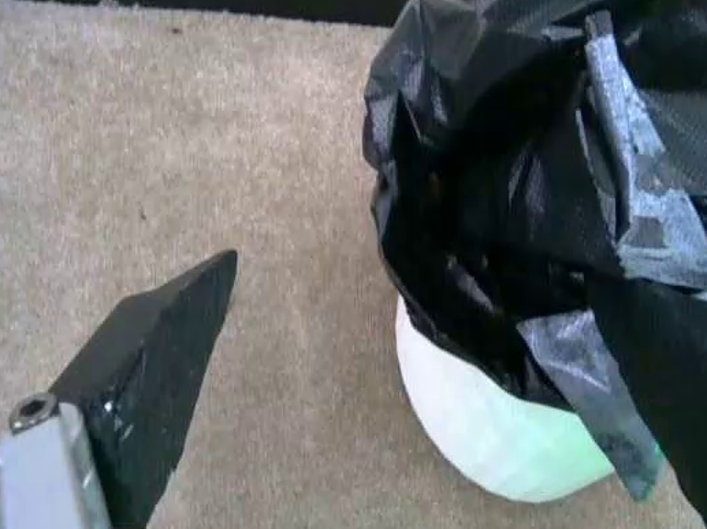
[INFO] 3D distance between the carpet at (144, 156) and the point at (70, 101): 3 in
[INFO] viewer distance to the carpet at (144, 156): 17 in
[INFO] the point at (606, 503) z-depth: 15 in
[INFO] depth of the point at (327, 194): 18 in
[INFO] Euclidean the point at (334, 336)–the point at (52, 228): 10 in
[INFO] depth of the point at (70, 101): 18 in
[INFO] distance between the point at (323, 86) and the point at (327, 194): 5 in
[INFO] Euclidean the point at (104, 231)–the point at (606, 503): 19 in
